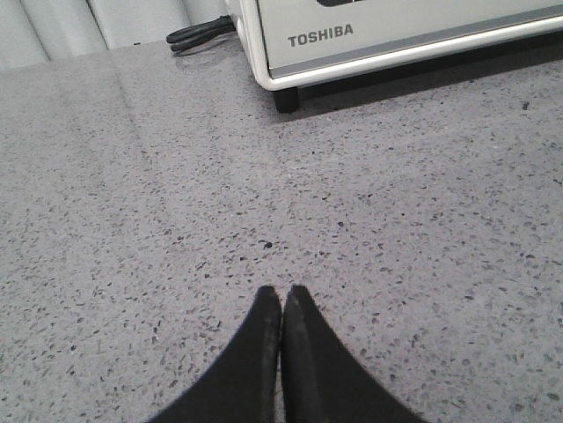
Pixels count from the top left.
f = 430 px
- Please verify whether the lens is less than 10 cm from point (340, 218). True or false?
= false
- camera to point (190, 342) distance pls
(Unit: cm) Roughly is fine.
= 17
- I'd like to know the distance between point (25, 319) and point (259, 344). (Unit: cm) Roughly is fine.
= 16
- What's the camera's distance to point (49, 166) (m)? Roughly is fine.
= 0.32
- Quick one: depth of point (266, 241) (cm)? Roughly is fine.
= 20
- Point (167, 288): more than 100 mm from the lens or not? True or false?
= true
